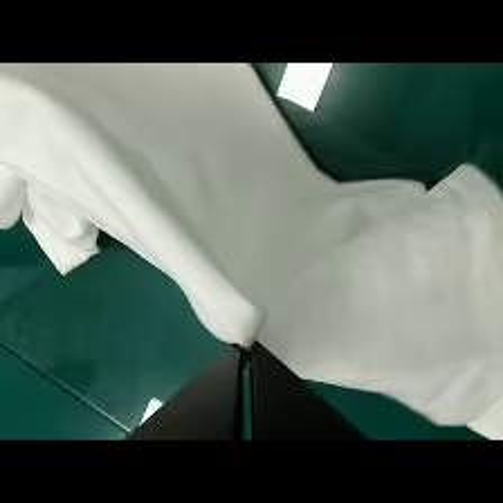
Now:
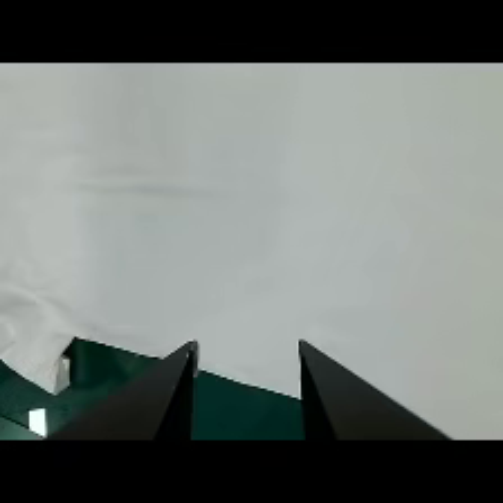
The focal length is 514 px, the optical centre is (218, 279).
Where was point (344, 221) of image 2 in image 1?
out of view
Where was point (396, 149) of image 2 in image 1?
out of view
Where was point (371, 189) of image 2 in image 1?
out of view
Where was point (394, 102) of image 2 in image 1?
out of view
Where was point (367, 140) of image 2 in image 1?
out of view
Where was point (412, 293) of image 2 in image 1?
out of view
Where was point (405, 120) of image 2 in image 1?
out of view
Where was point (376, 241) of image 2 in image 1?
out of view
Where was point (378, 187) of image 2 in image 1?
out of view
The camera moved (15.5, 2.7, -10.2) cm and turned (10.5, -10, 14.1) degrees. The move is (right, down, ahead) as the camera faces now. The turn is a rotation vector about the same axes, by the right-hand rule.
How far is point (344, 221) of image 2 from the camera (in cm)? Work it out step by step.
In image 1: out of view, so can't triangulate
Estimated depth ≈ 34.6 cm
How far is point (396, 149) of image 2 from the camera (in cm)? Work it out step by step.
In image 1: out of view, so can't triangulate
Estimated depth ≈ 32.0 cm
